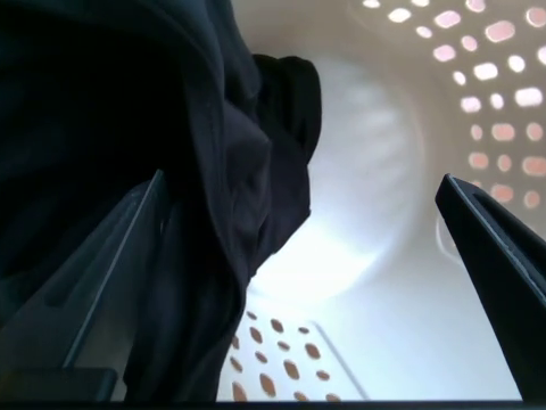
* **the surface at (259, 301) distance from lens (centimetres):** 40
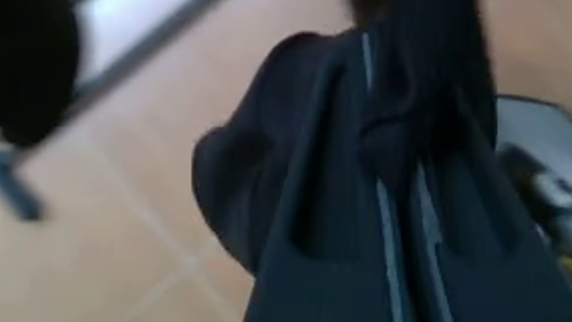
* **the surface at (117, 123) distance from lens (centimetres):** 127
